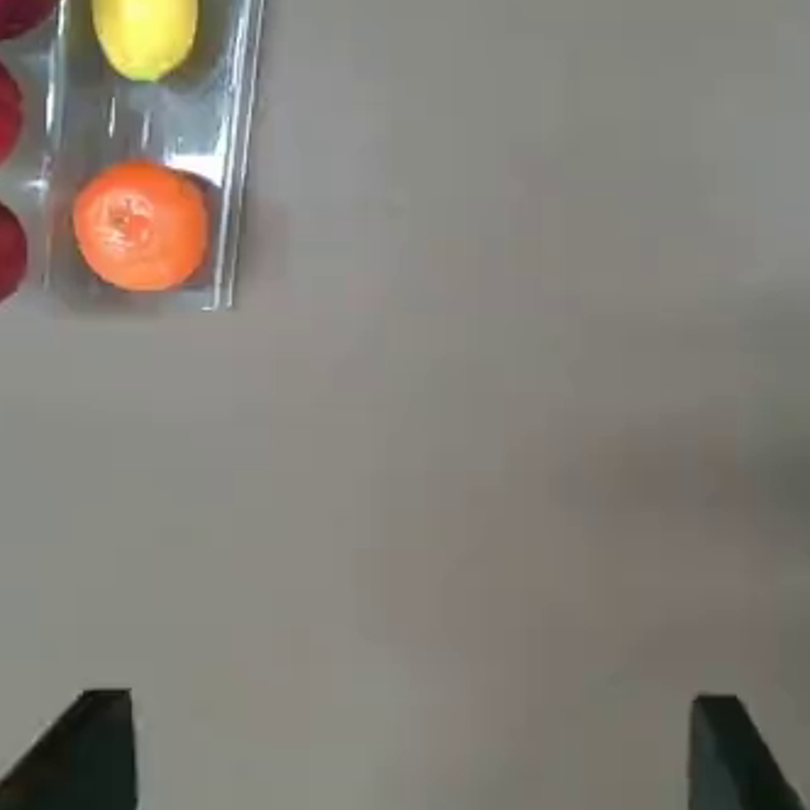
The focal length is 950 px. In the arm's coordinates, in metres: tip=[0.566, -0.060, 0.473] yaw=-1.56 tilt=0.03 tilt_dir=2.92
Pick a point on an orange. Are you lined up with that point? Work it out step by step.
Orange: at (140, 218)
Where the gripper would land: (472, 367)
Gap right in the picture: about -0.183 m
Gap up in the picture: about 0.096 m
Picture right, in the arm's axes = (cos(yaw), sin(yaw)) = (cos(-1.56), sin(-1.56)) = (0.011, -1.000)
Picture up, in the arm's axes = (-sin(yaw), cos(yaw)) = (1.000, 0.011)
Move = gap right * picture right + gap up * picture up = -0.183 * (0.011, -1.000) + 0.096 * (1.000, 0.011) = (0.094, 0.184) m
Goal = tip + move = (0.566, -0.060) + (0.094, 0.184) = (0.660, 0.124) m
Length of the move = sqrt(0.094^2 + 0.184^2) = 0.207 m
Lined up (within 0.02 m)? 0.207 >= 0.02, so no
